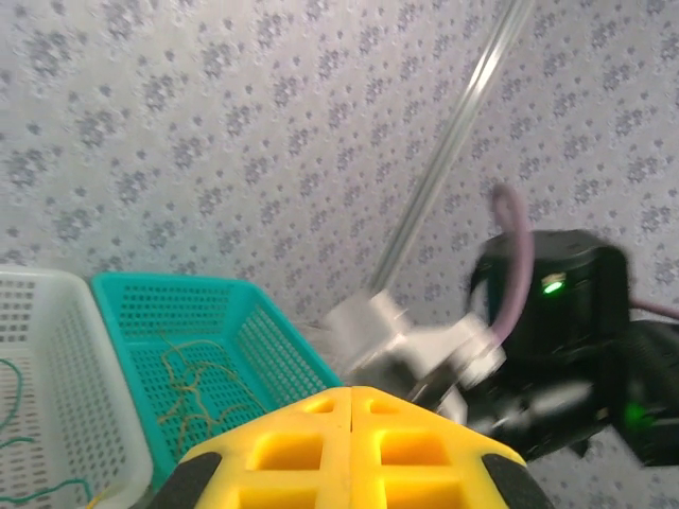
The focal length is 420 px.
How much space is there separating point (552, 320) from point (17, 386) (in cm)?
55.4

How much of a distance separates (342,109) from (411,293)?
464mm

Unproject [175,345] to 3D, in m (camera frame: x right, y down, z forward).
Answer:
(-0.263, 0.140, 0.646)

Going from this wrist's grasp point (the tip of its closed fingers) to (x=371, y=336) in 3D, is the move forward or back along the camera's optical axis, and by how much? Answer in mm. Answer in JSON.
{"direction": "forward", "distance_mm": 79}

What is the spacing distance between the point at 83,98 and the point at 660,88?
85.1cm

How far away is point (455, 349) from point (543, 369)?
10.3cm

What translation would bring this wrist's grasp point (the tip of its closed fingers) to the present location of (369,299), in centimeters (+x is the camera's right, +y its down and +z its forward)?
(1.0, -1.5, 9.5)

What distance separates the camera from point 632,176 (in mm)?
696

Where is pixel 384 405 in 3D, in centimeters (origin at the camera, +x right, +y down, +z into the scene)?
(0.8, 2.9, 8.1)

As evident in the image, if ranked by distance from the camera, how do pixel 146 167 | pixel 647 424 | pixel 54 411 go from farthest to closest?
1. pixel 146 167
2. pixel 54 411
3. pixel 647 424

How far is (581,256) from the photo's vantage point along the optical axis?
20.3 cm

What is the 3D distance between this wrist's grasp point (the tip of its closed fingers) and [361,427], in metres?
0.02

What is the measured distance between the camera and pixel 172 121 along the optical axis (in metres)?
0.55

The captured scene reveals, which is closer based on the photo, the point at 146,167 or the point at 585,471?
the point at 146,167

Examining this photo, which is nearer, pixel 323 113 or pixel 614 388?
pixel 614 388

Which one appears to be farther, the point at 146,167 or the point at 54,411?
the point at 146,167

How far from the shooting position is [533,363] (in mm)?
217

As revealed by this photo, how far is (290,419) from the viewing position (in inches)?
2.95

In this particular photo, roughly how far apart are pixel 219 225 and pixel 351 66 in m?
0.34

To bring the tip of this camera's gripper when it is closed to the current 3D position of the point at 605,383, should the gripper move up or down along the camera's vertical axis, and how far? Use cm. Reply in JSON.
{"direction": "down", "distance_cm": 3.6}

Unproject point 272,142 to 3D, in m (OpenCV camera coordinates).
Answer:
(-0.115, -0.178, 0.658)

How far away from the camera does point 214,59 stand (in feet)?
1.77

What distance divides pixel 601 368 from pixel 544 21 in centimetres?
81.8

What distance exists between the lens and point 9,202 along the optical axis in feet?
1.56

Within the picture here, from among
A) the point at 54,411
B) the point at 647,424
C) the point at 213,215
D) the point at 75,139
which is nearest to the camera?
the point at 647,424

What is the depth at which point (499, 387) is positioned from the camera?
0.23 metres

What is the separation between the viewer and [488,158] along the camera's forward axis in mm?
872
